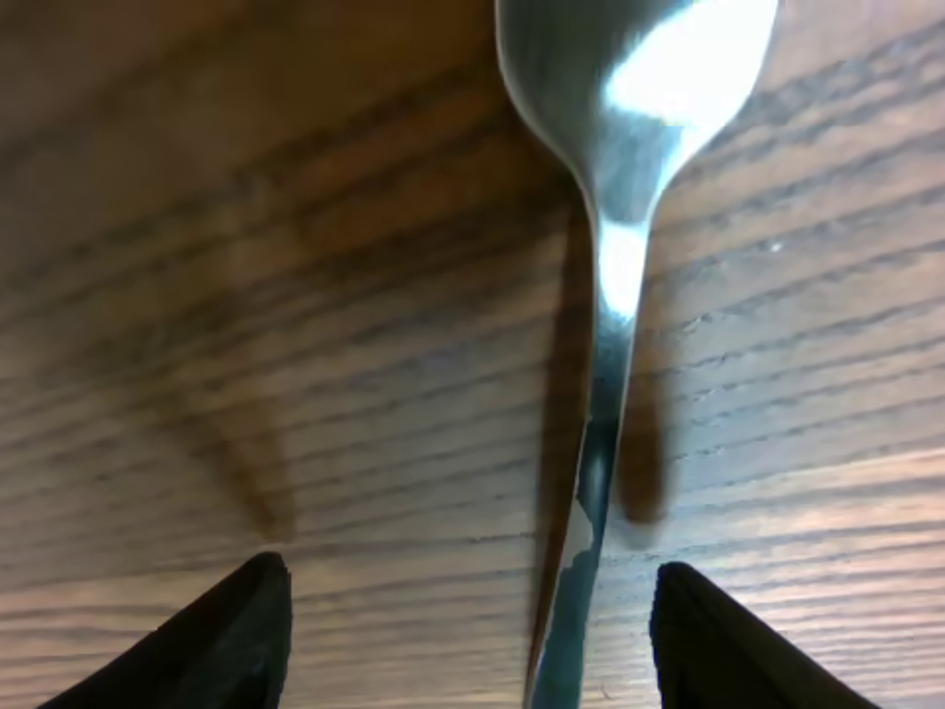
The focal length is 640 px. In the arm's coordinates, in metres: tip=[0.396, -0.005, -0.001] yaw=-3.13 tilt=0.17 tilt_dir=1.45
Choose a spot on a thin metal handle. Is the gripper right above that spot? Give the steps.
Thin metal handle: at (583, 564)
Spot straight below the gripper: (469, 542)
Error right in the picture ≈ 0.018 m
Error up in the picture ≈ -0.003 m
Picture right, in the arm's axes = (cos(yaw), sin(yaw)) = (cos(-3.13), sin(-3.13)) = (-1.000, -0.012)
Picture up, in the arm's axes = (-sin(yaw), cos(yaw)) = (0.012, -1.000)
Move = error right × picture right + error up × picture up = 0.018 × (-1.000, -0.012) + (-0.003) × (0.012, -1.000) = (-0.018, 0.003) m
Goal = tip + move = (0.396, -0.005) + (-0.018, 0.003) = (0.378, -0.002) m
Length of the move = √((-0.018)² + 0.003²) = 0.018 m
Lined up (within 0.02 m)? 0.018 < 0.02, so yes
